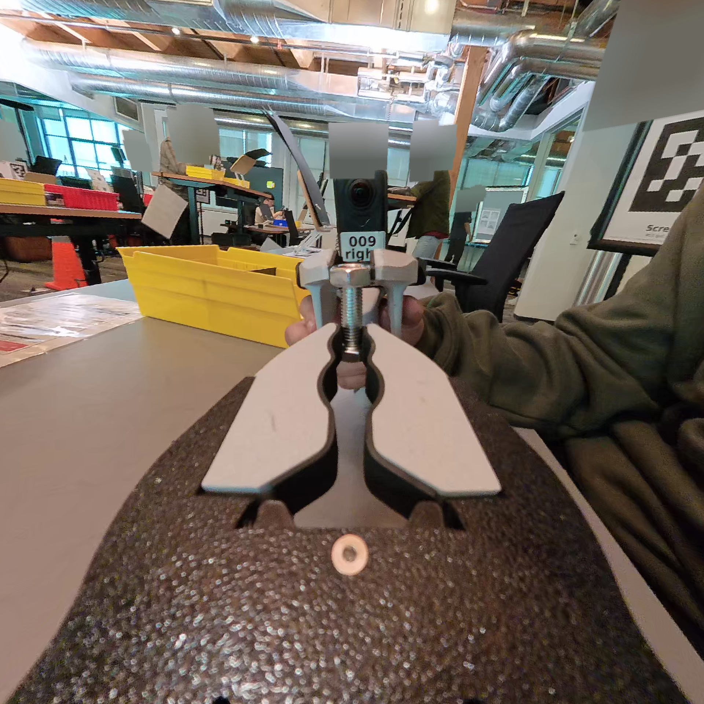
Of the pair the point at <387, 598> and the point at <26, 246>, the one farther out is the point at <26, 246>.
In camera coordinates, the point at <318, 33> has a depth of 297 cm.
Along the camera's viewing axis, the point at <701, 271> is 23 cm out.
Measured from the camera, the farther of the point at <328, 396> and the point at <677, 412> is the point at <677, 412>.
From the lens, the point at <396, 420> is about 8 cm away.
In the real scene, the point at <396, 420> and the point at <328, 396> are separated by 3 cm, point to point.
